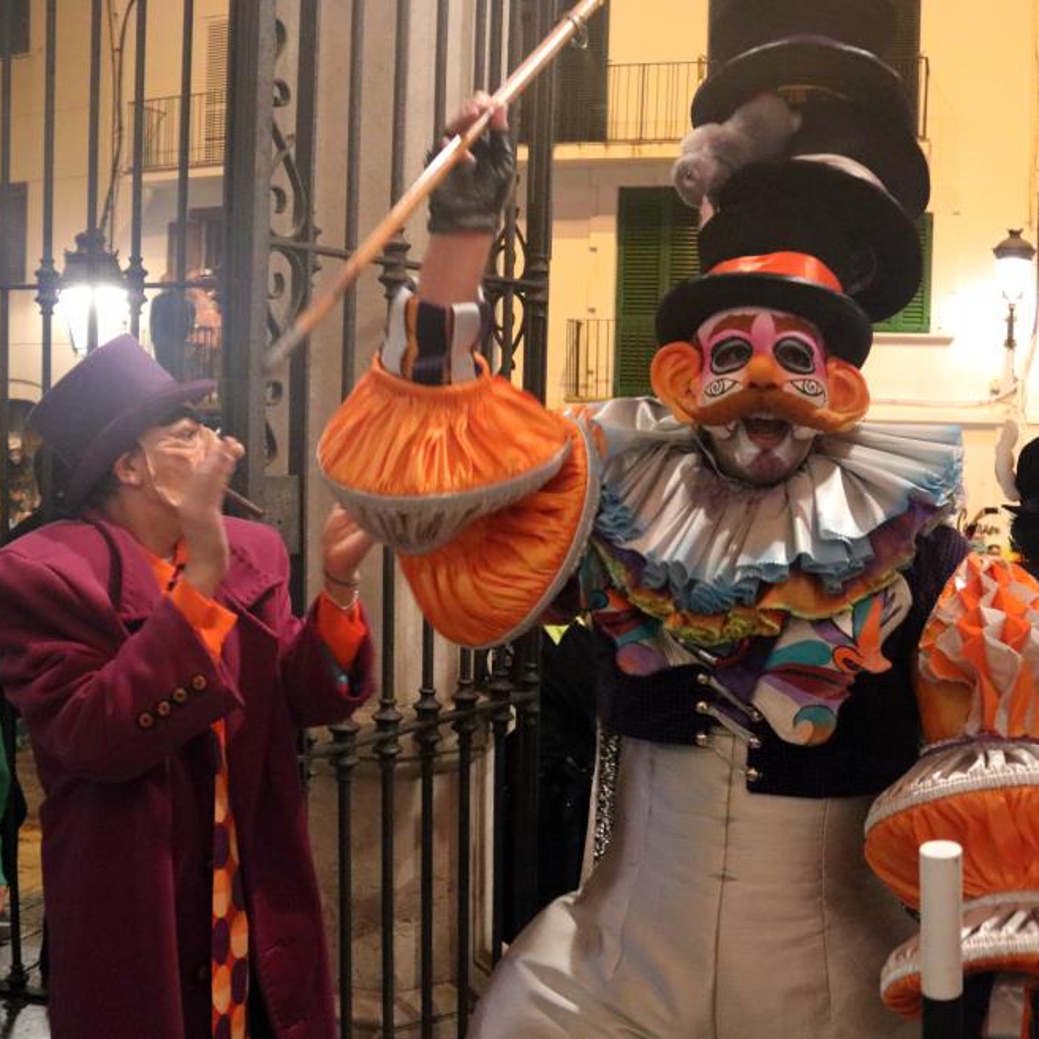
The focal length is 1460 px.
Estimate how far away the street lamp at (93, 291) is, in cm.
312.5
